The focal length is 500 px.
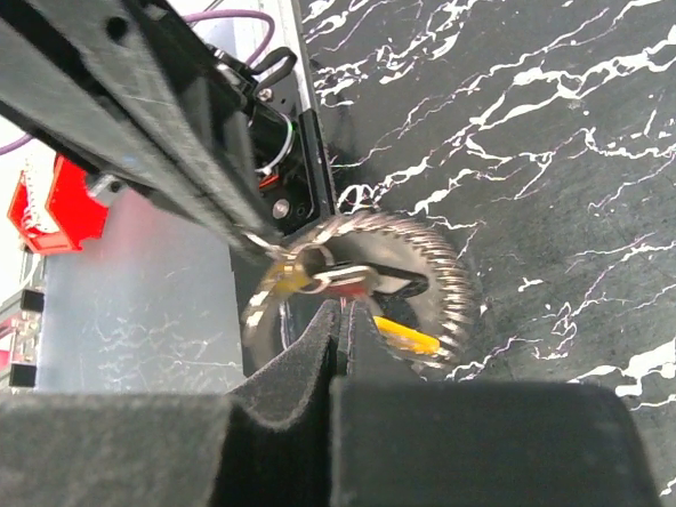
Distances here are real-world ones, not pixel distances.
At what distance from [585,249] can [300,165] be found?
274mm

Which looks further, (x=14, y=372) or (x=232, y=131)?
(x=14, y=372)

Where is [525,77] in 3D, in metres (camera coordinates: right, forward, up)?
(0.142, 0.363, 0.133)

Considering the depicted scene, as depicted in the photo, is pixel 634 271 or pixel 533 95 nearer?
pixel 634 271

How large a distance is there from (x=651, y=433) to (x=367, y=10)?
0.530 metres

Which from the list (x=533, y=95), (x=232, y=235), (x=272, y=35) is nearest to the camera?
(x=232, y=235)

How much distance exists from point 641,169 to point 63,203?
0.636 metres

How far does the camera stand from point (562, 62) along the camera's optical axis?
1.142 ft

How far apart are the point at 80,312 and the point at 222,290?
274 mm

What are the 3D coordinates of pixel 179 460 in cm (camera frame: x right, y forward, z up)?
(-1.0, 3.3, -1.4)

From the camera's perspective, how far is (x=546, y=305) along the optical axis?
0.305 meters

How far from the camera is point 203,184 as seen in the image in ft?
0.526

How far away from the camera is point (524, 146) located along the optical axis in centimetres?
34.7

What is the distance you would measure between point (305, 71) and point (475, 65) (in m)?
0.201

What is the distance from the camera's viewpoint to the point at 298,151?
0.486 metres

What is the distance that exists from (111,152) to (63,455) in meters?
0.147

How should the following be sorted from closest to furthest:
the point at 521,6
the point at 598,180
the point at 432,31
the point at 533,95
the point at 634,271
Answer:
the point at 634,271 → the point at 598,180 → the point at 533,95 → the point at 521,6 → the point at 432,31

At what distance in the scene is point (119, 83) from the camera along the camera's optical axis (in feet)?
0.515

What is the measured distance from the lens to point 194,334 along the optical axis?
504mm

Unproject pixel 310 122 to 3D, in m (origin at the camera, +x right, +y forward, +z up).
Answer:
(-0.027, 0.494, 0.130)

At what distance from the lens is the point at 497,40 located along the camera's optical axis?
1.272ft

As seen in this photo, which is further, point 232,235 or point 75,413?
point 232,235

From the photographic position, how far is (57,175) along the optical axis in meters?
0.640
